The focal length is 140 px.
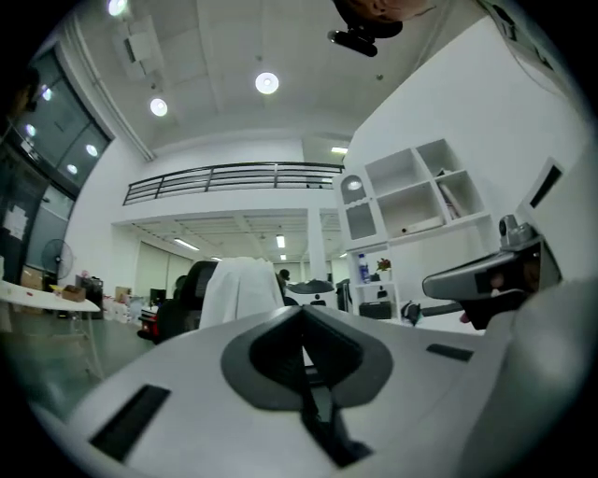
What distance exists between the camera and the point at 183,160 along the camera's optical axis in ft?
9.503

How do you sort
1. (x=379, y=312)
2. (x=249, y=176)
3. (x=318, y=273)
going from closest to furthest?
(x=379, y=312), (x=318, y=273), (x=249, y=176)

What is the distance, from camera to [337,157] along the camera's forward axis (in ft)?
13.913

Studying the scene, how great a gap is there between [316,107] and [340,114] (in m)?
0.821

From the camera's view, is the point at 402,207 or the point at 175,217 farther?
the point at 175,217

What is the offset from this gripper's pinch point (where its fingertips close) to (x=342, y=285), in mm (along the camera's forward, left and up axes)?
(1645, -528, -560)

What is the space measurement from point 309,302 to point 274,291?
3.084ft

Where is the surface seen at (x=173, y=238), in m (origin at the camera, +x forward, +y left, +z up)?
(3.536, 4.010, -0.006)

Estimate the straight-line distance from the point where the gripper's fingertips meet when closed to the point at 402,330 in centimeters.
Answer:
7.1

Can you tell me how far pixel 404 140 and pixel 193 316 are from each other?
7.416ft

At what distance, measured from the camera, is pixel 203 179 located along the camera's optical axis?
2.714 metres

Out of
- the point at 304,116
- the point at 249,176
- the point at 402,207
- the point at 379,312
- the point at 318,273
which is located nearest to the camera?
the point at 379,312

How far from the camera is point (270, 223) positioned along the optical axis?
357.4 centimetres

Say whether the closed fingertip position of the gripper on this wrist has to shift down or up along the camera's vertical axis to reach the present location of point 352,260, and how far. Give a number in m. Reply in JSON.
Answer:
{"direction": "down", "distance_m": 0.100}

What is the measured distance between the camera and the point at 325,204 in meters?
2.596

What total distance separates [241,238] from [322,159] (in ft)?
11.878

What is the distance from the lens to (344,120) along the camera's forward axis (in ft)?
11.707

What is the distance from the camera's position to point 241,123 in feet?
10.219

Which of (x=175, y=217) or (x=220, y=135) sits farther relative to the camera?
(x=220, y=135)

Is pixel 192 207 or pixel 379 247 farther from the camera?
pixel 192 207

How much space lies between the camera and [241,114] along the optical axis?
2998 millimetres

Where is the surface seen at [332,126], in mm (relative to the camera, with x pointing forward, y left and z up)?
(3486, -910, 3317)

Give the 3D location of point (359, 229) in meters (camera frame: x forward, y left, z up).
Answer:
(0.949, -0.407, 0.064)

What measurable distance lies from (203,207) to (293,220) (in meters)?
2.072

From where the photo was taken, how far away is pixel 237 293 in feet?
1.285

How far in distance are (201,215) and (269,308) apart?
279.4 centimetres

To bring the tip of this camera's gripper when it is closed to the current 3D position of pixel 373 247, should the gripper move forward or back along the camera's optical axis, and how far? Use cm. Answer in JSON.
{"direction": "forward", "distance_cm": 76.5}
